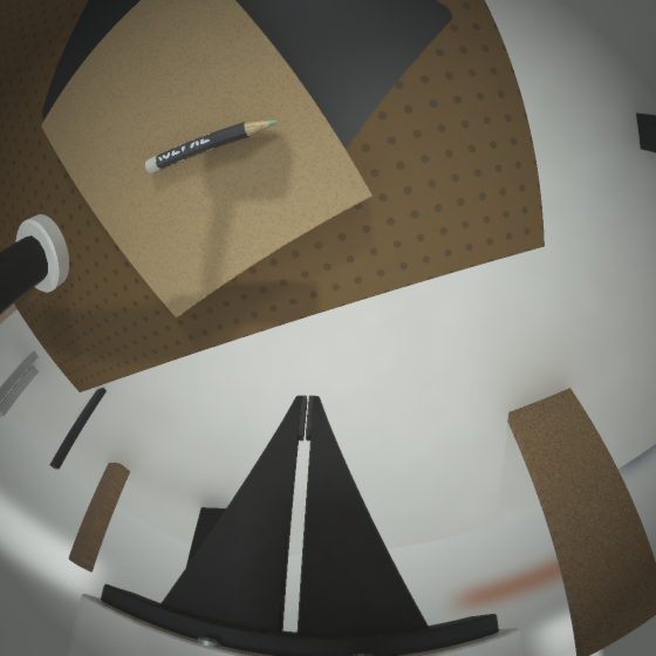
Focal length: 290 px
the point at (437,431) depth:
1578 millimeters.
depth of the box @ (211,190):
175 millimeters.
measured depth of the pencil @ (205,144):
148 millimeters.
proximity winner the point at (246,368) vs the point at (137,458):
The point at (246,368).
